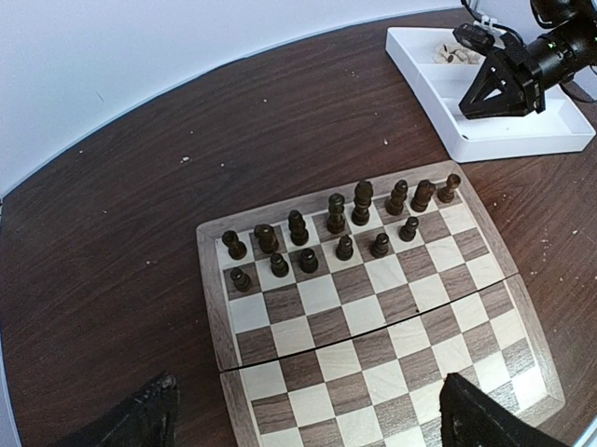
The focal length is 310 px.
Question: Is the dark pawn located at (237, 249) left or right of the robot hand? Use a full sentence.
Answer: From the hand's current position, the dark pawn located at (237, 249) is to the left.

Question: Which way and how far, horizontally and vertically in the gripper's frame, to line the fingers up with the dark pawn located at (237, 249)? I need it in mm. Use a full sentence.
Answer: It's 65 millimetres left and 39 millimetres down in the gripper's frame.

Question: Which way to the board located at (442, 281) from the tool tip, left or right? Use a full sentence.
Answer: The board located at (442, 281) is positioned to the gripper's right.

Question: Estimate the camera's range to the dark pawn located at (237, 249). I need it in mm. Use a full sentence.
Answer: The distance between the camera and the dark pawn located at (237, 249) comes out to 274 millimetres.

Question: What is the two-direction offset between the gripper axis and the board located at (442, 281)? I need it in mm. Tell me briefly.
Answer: Move the gripper 117 millimetres right and 59 millimetres down.

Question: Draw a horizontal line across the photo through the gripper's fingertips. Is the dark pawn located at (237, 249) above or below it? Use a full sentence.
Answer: The dark pawn located at (237, 249) appears above the gripper's fingertips in the photo.

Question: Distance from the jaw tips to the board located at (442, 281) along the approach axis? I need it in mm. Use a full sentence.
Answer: Along the tool axis, the board located at (442, 281) sits beyond the tool tip by 156 millimetres.

